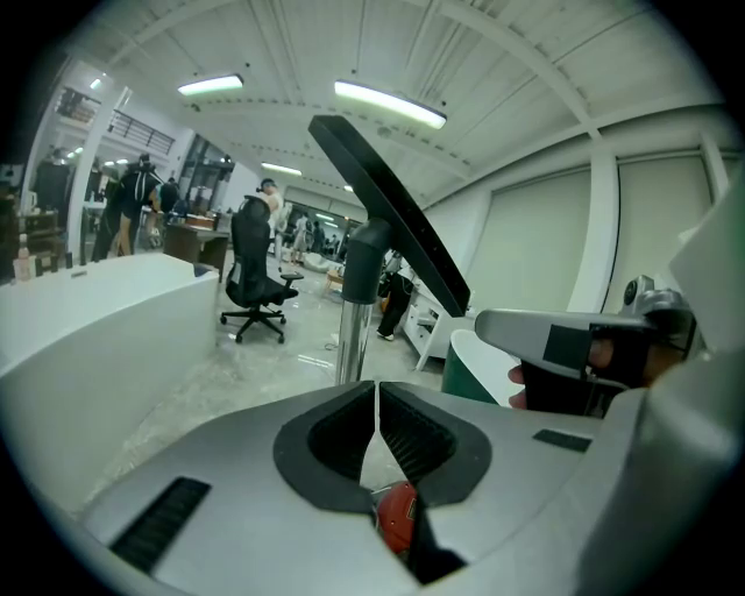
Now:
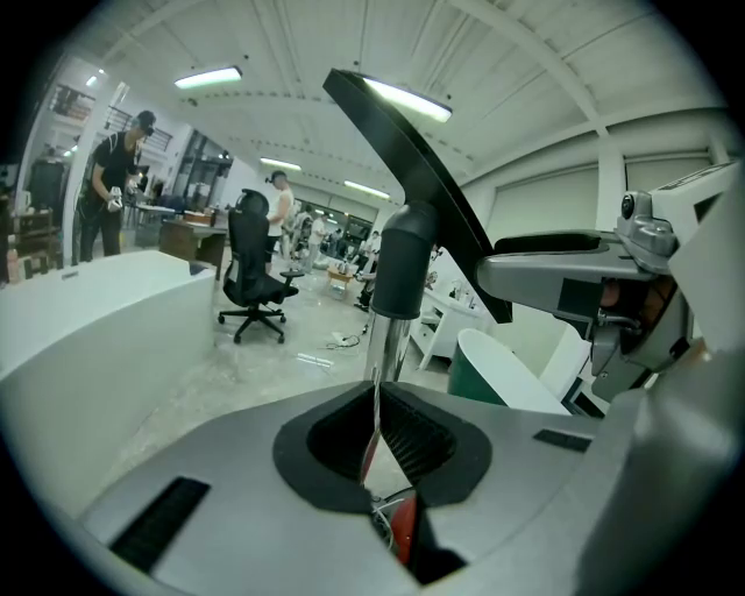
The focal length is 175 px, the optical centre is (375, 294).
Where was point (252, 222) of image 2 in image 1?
[254, 227]
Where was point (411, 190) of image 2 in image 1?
[372, 211]
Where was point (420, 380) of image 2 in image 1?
[417, 379]
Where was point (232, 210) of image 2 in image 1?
[235, 215]
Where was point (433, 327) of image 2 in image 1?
[429, 329]
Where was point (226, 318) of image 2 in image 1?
[228, 318]
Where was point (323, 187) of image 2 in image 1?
[323, 192]
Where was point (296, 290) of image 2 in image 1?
[295, 292]
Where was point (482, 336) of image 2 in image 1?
[474, 337]
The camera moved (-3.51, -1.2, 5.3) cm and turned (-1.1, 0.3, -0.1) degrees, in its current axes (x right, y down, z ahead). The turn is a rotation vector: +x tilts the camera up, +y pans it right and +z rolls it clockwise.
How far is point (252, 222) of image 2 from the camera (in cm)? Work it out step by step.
In image 1: (254, 227)
Lens distortion: too large to triangulate
Estimated depth ≈ 99.1 cm
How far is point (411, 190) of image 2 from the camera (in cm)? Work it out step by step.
In image 1: (372, 211)
Lens distortion: too large to triangulate
Estimated depth ≈ 12.5 cm
